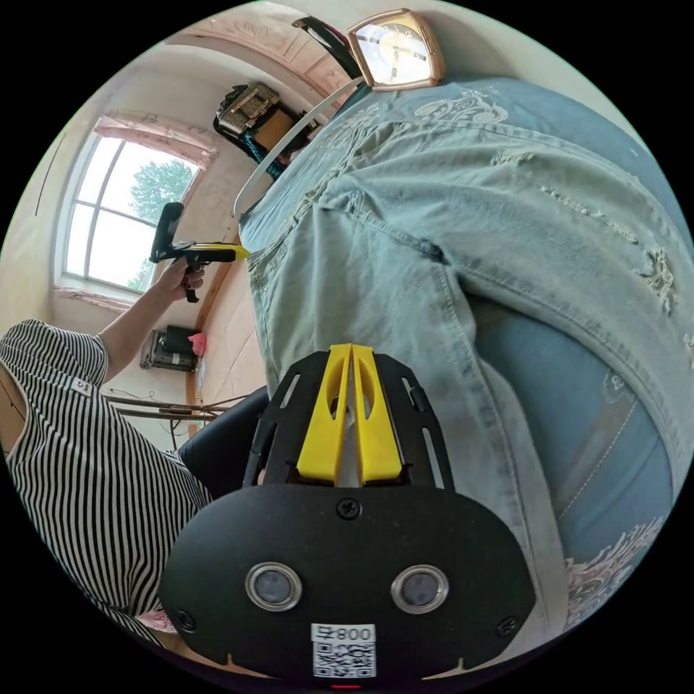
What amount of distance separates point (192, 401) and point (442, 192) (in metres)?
4.68

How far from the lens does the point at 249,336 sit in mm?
1969

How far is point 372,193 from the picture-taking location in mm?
318

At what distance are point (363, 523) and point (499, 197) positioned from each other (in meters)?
0.36

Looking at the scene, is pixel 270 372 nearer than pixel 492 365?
No

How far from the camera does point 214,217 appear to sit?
2.34 metres

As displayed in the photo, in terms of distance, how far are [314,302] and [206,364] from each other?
3.59m

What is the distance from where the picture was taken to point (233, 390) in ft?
6.76

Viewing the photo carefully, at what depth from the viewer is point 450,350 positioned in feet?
0.63

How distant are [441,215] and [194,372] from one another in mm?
4807

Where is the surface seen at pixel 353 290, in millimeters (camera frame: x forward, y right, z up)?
(323, 5, 102)

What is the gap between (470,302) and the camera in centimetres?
21.3

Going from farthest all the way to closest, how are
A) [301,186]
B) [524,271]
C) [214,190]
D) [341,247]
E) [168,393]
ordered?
[168,393] → [214,190] → [301,186] → [341,247] → [524,271]

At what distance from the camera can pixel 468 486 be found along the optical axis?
0.563ft

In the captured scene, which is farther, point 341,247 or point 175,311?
point 175,311

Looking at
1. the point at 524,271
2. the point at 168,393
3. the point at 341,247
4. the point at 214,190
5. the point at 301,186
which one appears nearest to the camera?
the point at 524,271

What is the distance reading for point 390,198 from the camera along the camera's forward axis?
0.30m

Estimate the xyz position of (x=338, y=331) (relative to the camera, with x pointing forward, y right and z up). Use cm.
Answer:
(31.4, -1.8, 3.4)

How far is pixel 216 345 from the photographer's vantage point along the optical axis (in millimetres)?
2731

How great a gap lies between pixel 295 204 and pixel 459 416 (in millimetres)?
722

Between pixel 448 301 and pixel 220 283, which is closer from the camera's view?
pixel 448 301

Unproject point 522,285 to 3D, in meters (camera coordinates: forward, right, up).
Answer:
(0.165, 0.184, 0.073)

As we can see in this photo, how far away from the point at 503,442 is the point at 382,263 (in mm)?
279
